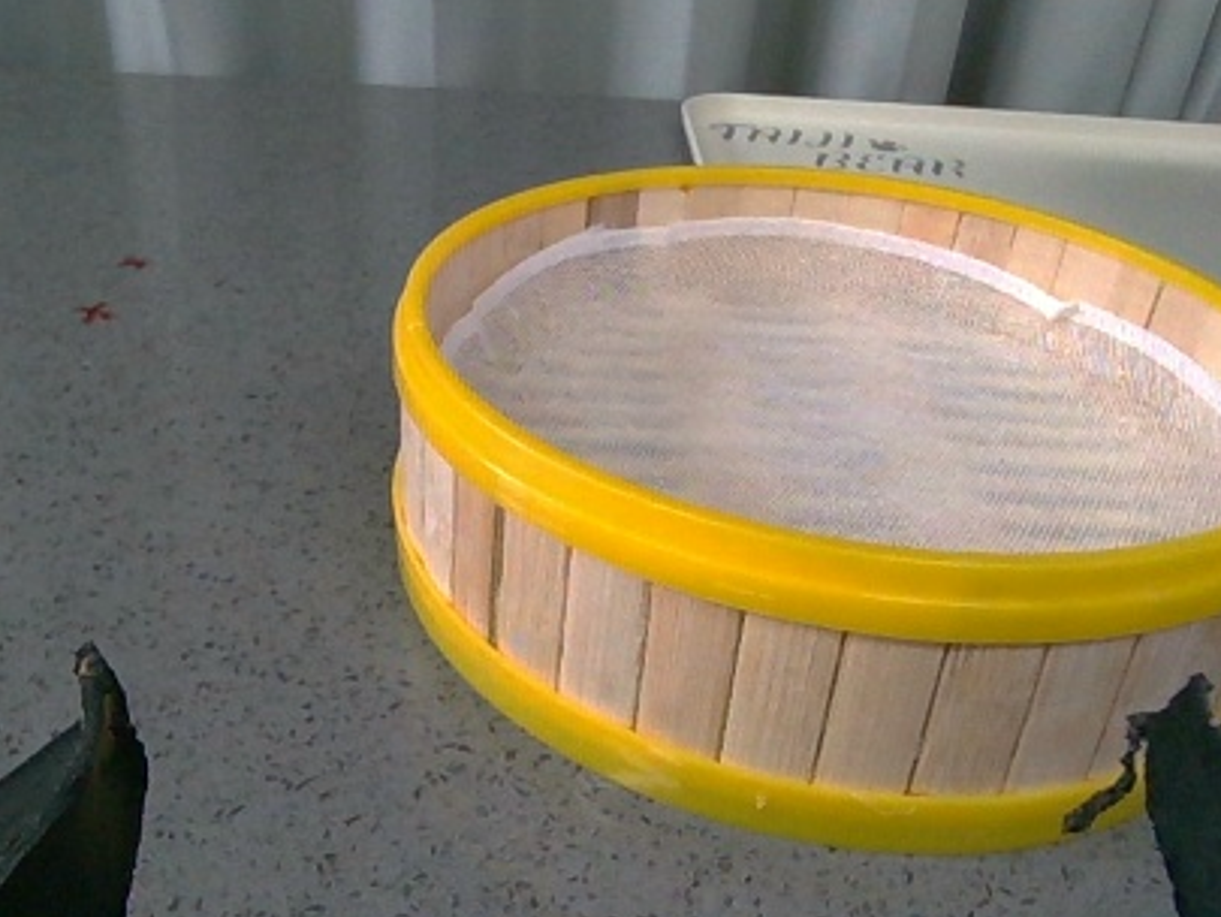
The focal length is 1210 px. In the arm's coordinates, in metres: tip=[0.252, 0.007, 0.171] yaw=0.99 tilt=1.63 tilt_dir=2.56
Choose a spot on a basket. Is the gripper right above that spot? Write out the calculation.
Basket: at (812, 686)
Spot straight below the gripper: below the image
Offset right in the image ≈ 0.045 m
Offset up in the image ≈ 0.096 m
Image right, in the arm's axes = (cos(yaw), sin(yaw)) = (cos(0.99), sin(0.99)) = (0.549, 0.836)
Image up, in the arm's axes = (-sin(yaw), cos(yaw)) = (-0.836, 0.549)
Move = offset right · image right + offset up · image up = 0.045 · (0.549, 0.836) + 0.096 · (-0.836, 0.549) = (-0.056, 0.090) m
Target = tip + move = (0.252, 0.007) + (-0.056, 0.090) = (0.196, 0.097) m
Distance to move = √((-0.056)² + 0.090²) = 0.106 m
Lined up (within 0.02 m)? 0.106 ≥ 0.02, so no
